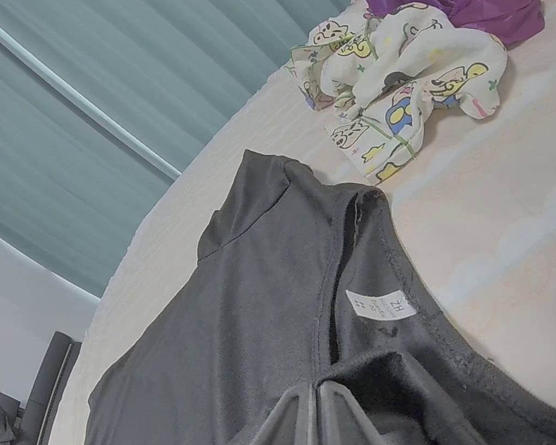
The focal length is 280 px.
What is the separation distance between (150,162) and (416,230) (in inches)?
69.50

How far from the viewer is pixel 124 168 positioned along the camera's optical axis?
1.659m

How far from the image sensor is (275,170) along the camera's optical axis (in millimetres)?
318

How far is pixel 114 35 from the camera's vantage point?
1.221 m

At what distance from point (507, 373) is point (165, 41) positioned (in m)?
1.684

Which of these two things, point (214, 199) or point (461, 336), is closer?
point (461, 336)

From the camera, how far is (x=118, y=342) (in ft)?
1.720

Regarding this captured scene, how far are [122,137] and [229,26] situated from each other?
0.862 meters

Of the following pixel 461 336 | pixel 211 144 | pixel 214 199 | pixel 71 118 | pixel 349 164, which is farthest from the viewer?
pixel 71 118

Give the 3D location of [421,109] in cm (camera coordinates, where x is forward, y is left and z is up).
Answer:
(17.5, -9.9, 8.1)

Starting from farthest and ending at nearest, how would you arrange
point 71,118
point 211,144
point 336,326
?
point 71,118 > point 211,144 > point 336,326

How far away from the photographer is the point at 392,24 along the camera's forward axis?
0.685 ft

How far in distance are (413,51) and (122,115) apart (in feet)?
5.585

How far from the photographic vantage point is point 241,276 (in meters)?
0.262

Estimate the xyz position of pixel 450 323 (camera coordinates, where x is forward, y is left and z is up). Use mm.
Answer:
(106, -76, -44)

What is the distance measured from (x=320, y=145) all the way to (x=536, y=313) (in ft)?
0.872

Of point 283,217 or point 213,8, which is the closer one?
point 283,217

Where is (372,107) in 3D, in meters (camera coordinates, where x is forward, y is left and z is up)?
(0.237, -0.083, 0.104)

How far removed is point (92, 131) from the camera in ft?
4.941

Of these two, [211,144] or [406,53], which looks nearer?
[406,53]

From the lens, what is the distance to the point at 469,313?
10.2 centimetres

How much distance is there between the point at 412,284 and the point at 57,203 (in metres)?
2.288

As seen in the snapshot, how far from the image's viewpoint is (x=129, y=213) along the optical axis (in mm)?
1839
